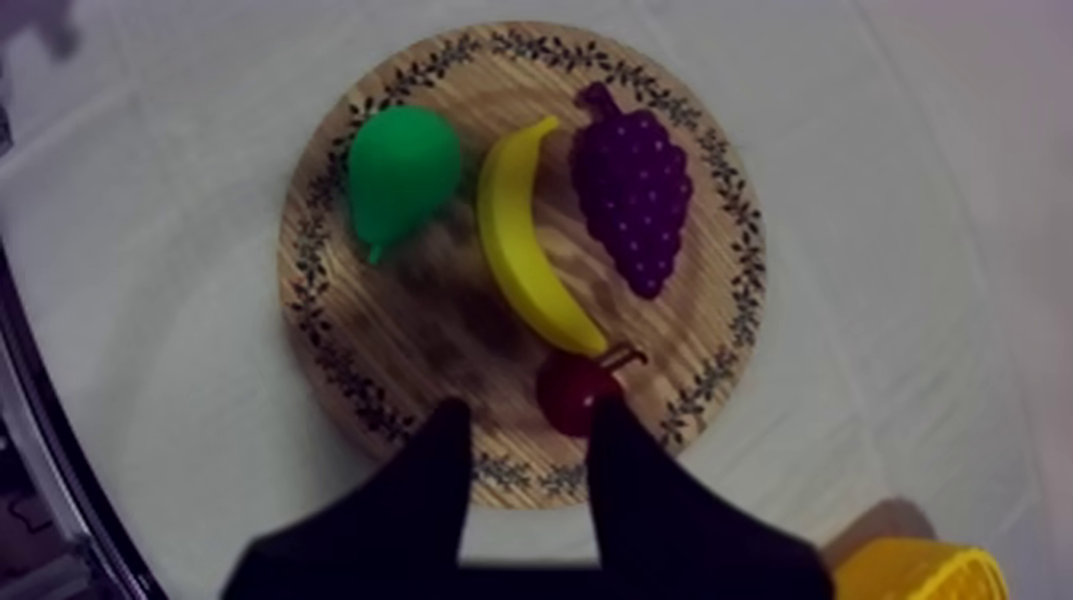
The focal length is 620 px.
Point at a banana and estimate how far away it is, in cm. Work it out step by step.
Location: (542, 300)
Opposite edges: (509, 135), (555, 345)
Size in pixels = sqrt((555 - 509)**2 + (345 - 135)**2) = 215 px
Physical size ~ 12.4 cm
Depth = focal length * physical size / size in pixels = 620 * 12.4 / 215 = 35.8 cm
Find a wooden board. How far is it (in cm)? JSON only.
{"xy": [407, 334], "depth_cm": 35.6}
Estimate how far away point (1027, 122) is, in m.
0.48
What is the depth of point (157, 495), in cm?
31.9
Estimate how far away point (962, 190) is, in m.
0.45
